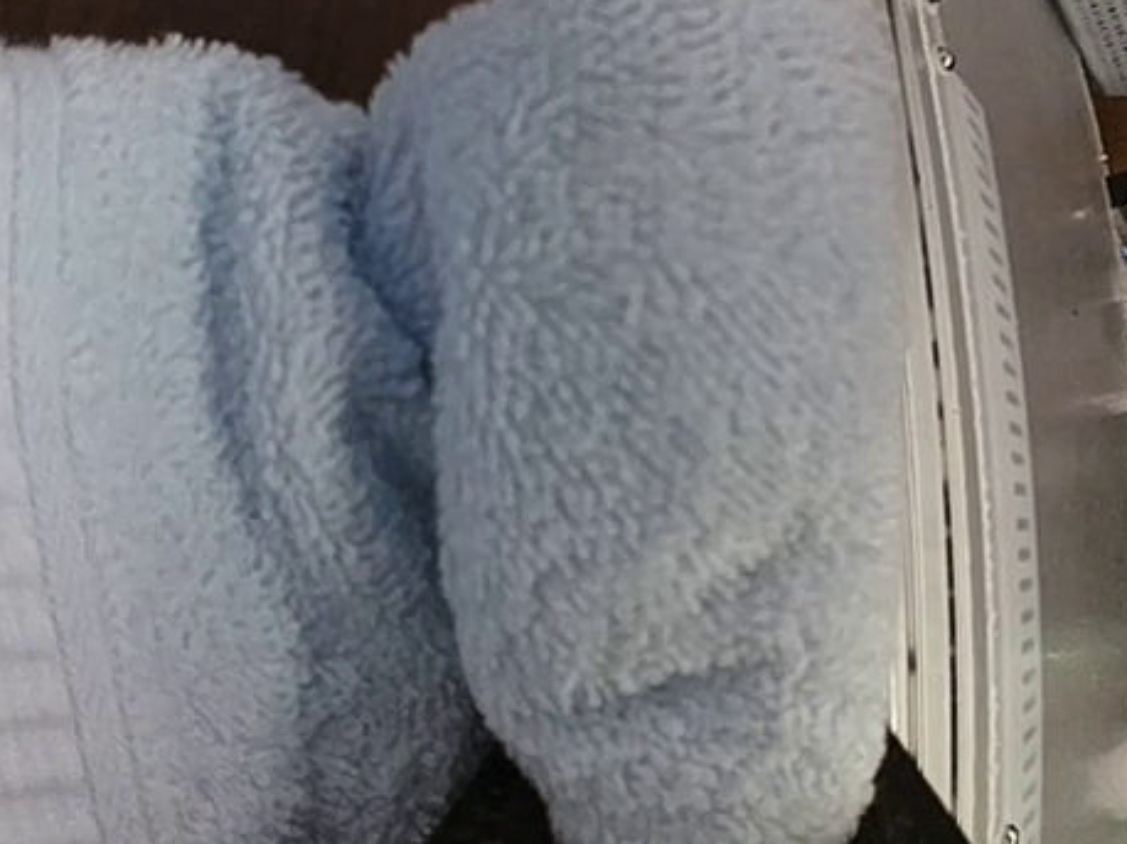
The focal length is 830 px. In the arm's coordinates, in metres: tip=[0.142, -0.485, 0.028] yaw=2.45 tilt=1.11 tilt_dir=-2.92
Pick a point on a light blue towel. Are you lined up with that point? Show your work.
Light blue towel: at (537, 330)
Going straight down, the gripper lands at: (577, 720)
Error right in the image ≈ -0.044 m
Error up in the image ≈ 0.036 m
Image right, in the arm's axes = (cos(yaw), sin(yaw)) = (cos(2.45), sin(2.45)) = (-0.770, 0.638)
Image up, in the arm's axes = (-sin(yaw), cos(yaw)) = (-0.638, -0.770)
Move = error right × image right + error up × image up = -0.044 × (-0.770, 0.638) + 0.036 × (-0.638, -0.770) = (0.011, -0.056) m
New position = tip + move = (0.142, -0.485) + (0.011, -0.056) = (0.153, -0.541) m
Length of the move = √(0.011² + (-0.056)²) = 0.057 m
Lined up (within 0.02 m)? 0.057 ≥ 0.02, so no
